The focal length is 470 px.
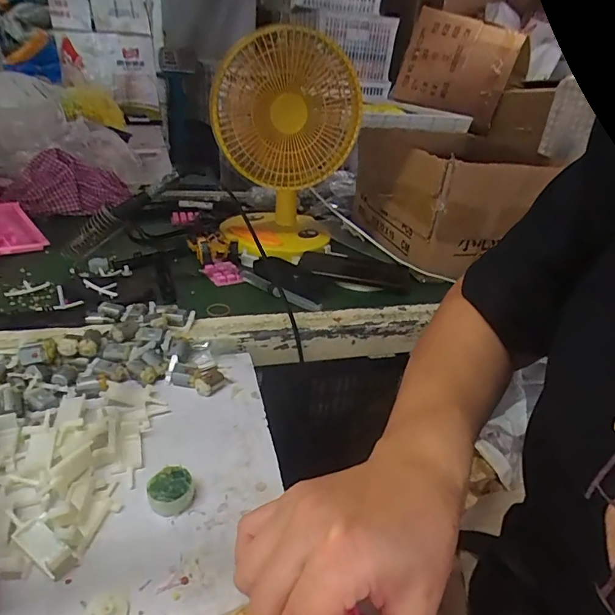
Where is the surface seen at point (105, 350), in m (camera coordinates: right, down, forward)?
(-0.206, 0.044, 0.474)

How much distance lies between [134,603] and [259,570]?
0.118 meters

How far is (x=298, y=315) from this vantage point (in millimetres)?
581

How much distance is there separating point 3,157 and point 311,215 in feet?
1.956

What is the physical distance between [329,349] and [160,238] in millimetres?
390

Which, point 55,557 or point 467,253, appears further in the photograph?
point 467,253

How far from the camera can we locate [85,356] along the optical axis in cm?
46.9

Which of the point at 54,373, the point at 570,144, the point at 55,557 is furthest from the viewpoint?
the point at 570,144

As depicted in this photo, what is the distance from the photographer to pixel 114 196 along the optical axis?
35.15 inches

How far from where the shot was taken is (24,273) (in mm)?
626

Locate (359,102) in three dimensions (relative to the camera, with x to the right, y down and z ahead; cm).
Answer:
(7.7, -30.4, 68.9)

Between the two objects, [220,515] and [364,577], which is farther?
[220,515]

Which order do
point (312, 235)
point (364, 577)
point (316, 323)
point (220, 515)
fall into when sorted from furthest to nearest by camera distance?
point (312, 235), point (316, 323), point (220, 515), point (364, 577)

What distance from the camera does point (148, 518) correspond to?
1.113ft

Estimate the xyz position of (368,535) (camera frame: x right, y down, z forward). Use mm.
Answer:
(27, 100, 204)

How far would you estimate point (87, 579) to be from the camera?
29.6 centimetres

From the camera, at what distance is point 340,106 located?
0.708 m

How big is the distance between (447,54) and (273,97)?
47.03 inches

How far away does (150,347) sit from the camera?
0.486 m

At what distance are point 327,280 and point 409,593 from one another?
0.511m

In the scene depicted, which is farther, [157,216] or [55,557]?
[157,216]

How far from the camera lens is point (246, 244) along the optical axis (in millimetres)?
740

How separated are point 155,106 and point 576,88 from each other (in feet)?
5.341
